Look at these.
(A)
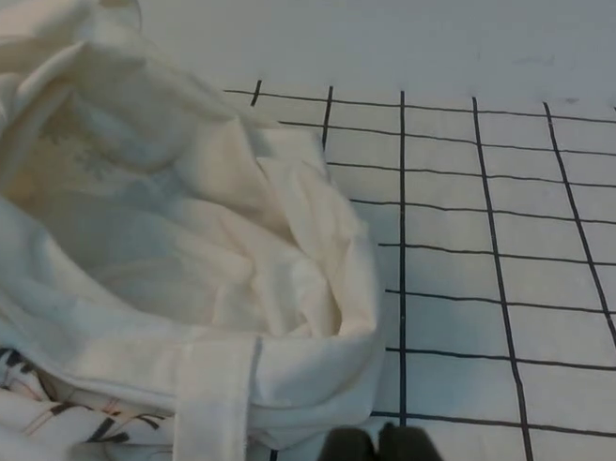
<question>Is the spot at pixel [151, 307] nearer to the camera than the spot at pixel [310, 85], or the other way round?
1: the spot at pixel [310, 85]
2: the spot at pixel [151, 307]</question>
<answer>2</answer>
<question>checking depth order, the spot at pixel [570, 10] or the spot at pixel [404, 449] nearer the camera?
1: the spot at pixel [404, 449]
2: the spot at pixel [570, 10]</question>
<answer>1</answer>
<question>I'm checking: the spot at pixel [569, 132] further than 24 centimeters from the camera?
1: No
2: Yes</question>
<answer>2</answer>
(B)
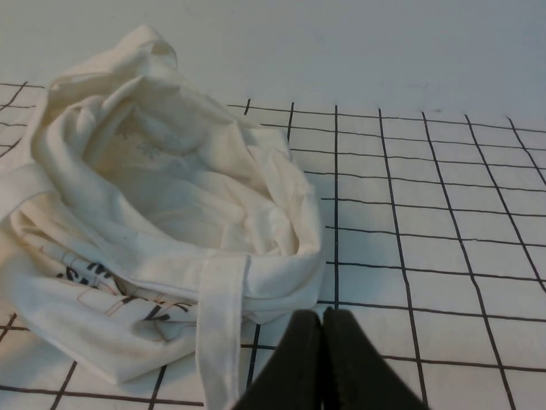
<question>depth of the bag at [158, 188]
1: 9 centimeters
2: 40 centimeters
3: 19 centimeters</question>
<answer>2</answer>
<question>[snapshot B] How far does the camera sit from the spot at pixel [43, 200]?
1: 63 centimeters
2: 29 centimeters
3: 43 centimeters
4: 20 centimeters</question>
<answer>2</answer>
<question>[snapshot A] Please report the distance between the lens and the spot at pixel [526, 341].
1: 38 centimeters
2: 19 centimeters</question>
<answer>1</answer>
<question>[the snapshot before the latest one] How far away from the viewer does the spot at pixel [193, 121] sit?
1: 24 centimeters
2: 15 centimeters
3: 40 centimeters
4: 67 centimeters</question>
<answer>3</answer>
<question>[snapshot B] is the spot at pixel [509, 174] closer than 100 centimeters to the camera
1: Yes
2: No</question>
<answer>1</answer>
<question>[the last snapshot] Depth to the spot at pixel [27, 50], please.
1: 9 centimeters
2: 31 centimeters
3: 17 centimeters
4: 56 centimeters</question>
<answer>4</answer>
